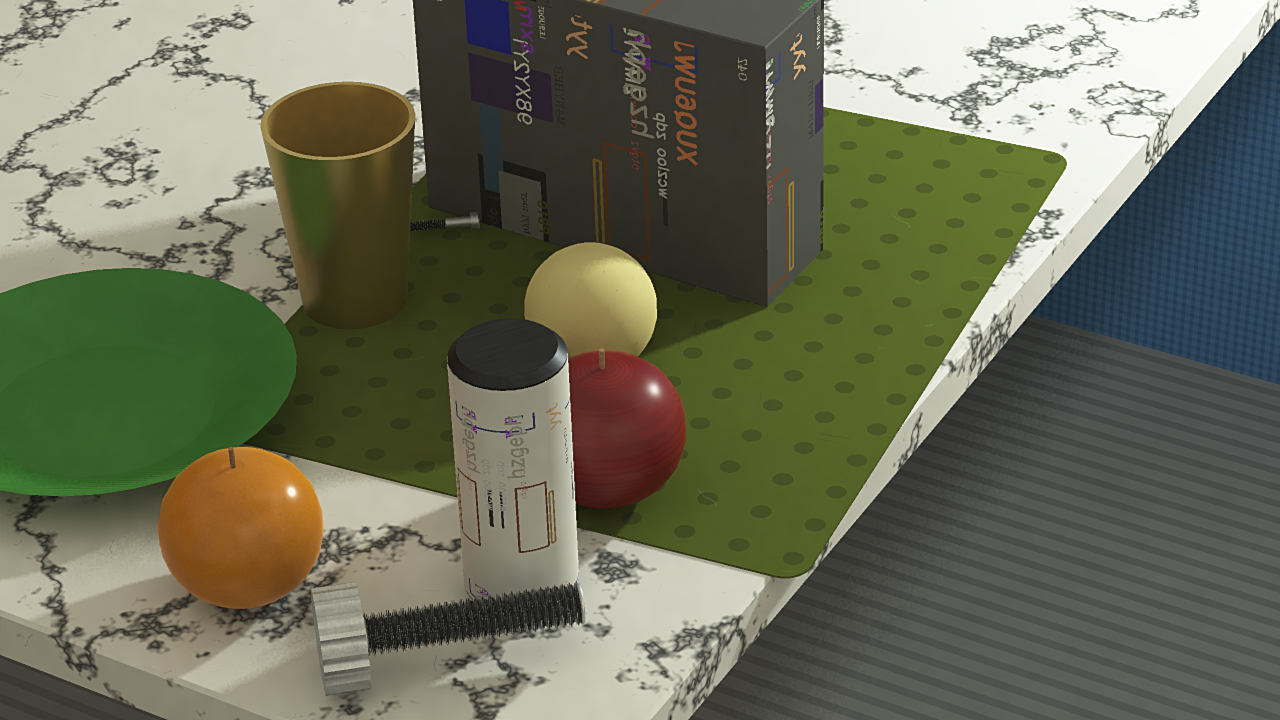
closer one? the point at (957,135) / the can at (513,457)
the can at (513,457)
Can you tell how far the plate at (131,377) is from the camera? No need to be exact.
163 centimeters
If you stretched a string from the can at (513,457) straight to the cup at (345,197), how long would it be? No need to be exact.
25 centimeters
Next, the distance between the point at (618,129) and the plate at (131,377). No need to be exact.
28 centimeters
Find the depth of the cup at (345,197). No need to be exact.
161 centimeters
how far away is the bolt at (449,223) from the camera in this shot
No need to be exact.
174 centimeters
How far away does the point at (519,311) sit from the point where this was shot? No need to be exact.
168 centimeters
